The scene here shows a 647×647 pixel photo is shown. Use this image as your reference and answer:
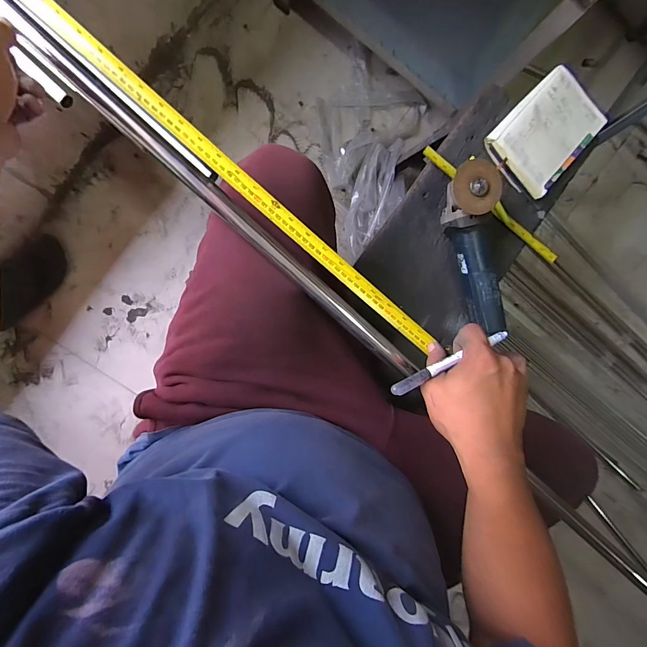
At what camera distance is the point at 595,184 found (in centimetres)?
117.6

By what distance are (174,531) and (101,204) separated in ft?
3.359

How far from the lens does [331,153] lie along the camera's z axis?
1.042 m

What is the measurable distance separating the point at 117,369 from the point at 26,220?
17.11 inches

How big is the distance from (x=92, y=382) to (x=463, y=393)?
1021mm

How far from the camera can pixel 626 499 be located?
109.3 cm

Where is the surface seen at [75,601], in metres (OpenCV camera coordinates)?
(-0.121, 0.136, 0.168)

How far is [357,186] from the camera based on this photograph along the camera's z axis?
1031mm

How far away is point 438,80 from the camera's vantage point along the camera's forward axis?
104.1 cm

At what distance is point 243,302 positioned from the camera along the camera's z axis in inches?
17.07

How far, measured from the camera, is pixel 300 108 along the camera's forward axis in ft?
3.350

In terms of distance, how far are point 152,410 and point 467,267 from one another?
552mm

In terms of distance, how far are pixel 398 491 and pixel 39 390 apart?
1.044 meters

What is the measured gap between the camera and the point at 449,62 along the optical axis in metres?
1.010

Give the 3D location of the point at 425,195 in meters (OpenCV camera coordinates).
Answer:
(0.192, -0.241, 0.678)

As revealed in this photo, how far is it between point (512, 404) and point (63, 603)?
36.1 cm

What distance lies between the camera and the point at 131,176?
98.3 centimetres

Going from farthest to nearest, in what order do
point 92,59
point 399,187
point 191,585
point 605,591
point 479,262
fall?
point 605,591 → point 399,187 → point 479,262 → point 92,59 → point 191,585

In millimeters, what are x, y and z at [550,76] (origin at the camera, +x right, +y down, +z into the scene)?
(428, -464, 685)

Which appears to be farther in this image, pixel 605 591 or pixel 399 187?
pixel 605 591

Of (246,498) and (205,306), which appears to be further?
(205,306)

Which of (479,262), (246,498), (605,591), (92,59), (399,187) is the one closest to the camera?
(246,498)

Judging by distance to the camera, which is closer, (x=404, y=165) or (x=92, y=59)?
(x=92, y=59)
